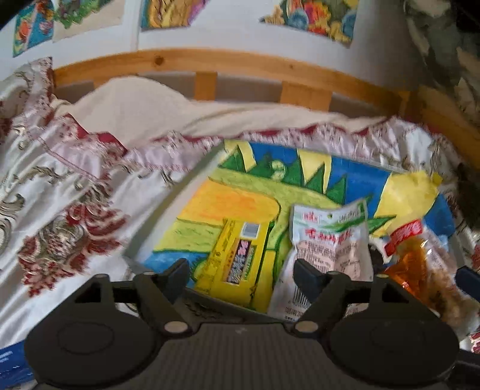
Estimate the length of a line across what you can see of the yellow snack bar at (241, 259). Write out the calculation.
Physical size ≈ 4.9 cm
Edges: (212, 250), (260, 266)
Size in the image = √((260 - 212)² + (266 - 250)²) = 51 px
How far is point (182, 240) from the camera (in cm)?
23.6
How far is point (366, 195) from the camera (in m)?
0.280
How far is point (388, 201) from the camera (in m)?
0.270
